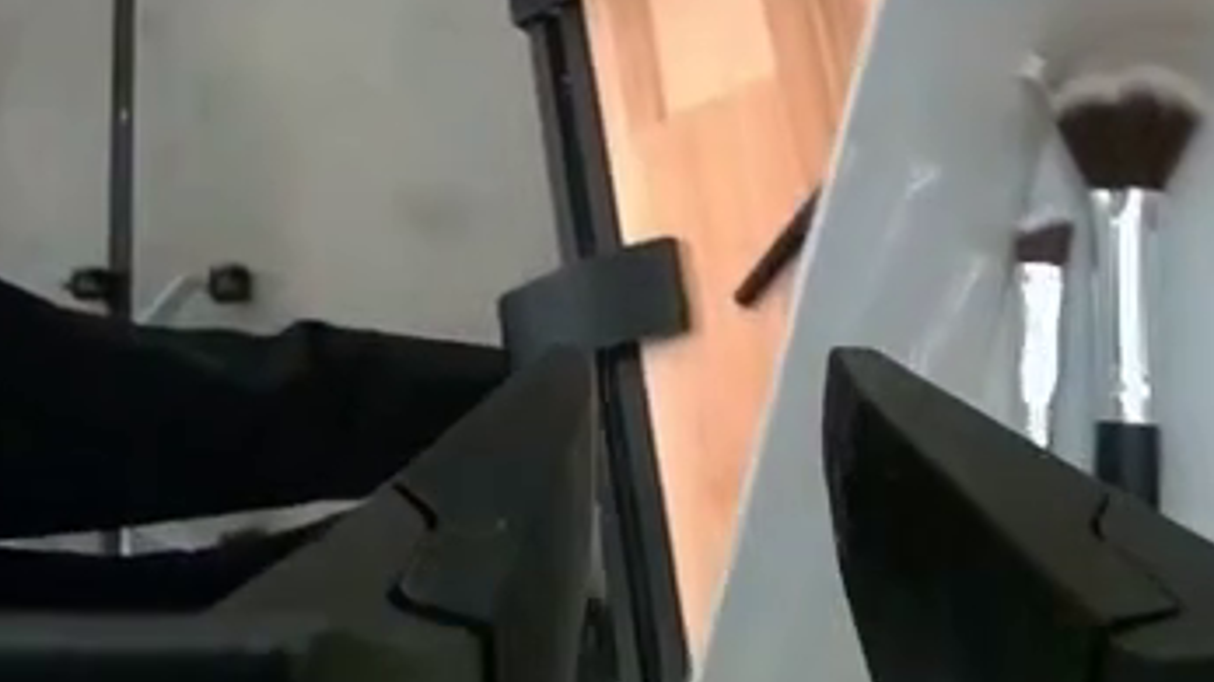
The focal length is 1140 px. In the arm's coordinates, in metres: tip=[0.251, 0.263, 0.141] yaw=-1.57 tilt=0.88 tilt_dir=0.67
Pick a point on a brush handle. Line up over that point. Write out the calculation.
Brush handle: at (1131, 449)
Where the gripper would land: (1113, 472)
Error right in the image ≈ 0.006 m
Error up in the image ≈ 0.003 m
Image right, in the arm's axes = (cos(yaw), sin(yaw)) = (cos(-1.57), sin(-1.57)) = (0.001, -1.000)
Image up, in the arm's axes = (-sin(yaw), cos(yaw)) = (1.000, 0.001)
Move = error right · image right + error up · image up = 0.006 · (0.001, -1.000) + 0.003 · (1.000, 0.001) = (0.003, -0.006) m
Goal = tip + move = (0.251, 0.263) + (0.003, -0.006) = (0.254, 0.257) m
Distance to move = √(0.003² + (-0.006)²) = 0.007 m
Lined up to begin with (within 0.02 m)? 0.007 < 0.02, so yes
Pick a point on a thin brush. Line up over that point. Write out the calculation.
Thin brush: at (1044, 243)
Where the gripper would land: (1113, 472)
Error right in the image ≈ -0.007 m
Error up in the image ≈ 0.047 m
Image right, in the arm's axes = (cos(yaw), sin(yaw)) = (cos(-1.57), sin(-1.57)) = (0.001, -1.000)
Image up, in the arm's axes = (-sin(yaw), cos(yaw)) = (1.000, 0.001)
Move = error right · image right + error up · image up = -0.007 · (0.001, -1.000) + 0.047 · (1.000, 0.001) = (0.047, 0.007) m
Goal = tip + move = (0.251, 0.263) + (0.047, 0.007) = (0.298, 0.270) m
Distance to move = √(0.047² + 0.007²) = 0.048 m
Lined up to begin with (within 0.02 m)? 0.048 ≥ 0.02, so no
